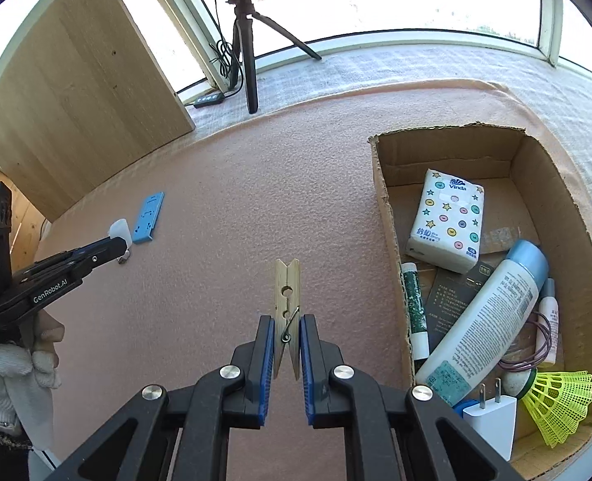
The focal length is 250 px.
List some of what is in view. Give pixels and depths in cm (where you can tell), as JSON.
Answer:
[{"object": "white charger", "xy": [490, 421]}, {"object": "open cardboard box", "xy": [384, 202], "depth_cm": 15.2}, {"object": "tissue pack", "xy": [446, 218], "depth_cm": 16.3}, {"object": "yellow shuttlecock", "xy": [554, 400]}, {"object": "white bottle", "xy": [488, 313], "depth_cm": 12.8}, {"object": "white cap", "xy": [121, 231], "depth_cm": 21.8}]

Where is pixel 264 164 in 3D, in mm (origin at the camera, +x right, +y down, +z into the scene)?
(-37, -89, 289)

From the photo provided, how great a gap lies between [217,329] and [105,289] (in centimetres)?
21.1

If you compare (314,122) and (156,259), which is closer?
(156,259)

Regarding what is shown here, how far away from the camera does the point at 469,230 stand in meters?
0.15

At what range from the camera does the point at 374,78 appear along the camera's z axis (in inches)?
12.97

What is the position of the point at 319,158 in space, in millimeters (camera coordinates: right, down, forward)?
(26, -91, 270)

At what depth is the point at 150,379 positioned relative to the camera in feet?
0.67

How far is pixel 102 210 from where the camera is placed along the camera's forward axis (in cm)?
37.6

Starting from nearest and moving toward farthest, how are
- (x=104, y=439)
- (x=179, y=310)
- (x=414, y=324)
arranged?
1. (x=104, y=439)
2. (x=414, y=324)
3. (x=179, y=310)

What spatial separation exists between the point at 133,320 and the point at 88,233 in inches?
10.12

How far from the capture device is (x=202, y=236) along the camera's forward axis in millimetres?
265

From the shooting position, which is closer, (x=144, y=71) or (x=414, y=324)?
(x=414, y=324)

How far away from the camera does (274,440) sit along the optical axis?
15.5 centimetres

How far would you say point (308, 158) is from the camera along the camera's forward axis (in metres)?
0.28

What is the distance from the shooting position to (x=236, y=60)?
35.8 cm

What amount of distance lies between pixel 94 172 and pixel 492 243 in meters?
0.66

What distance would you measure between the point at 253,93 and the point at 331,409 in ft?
1.30
